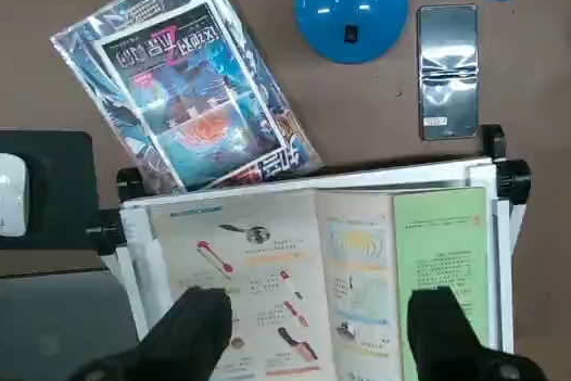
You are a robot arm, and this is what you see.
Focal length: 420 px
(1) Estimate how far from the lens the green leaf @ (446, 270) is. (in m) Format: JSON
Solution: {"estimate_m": 0.399}
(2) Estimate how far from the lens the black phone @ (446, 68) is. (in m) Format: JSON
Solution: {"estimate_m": 0.533}
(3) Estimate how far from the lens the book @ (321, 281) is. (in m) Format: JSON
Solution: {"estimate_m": 0.454}
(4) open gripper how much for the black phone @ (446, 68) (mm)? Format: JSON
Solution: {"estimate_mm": 77}
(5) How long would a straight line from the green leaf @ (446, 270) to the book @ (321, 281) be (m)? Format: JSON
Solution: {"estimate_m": 0.136}
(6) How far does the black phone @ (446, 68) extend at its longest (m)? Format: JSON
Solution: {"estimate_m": 0.170}
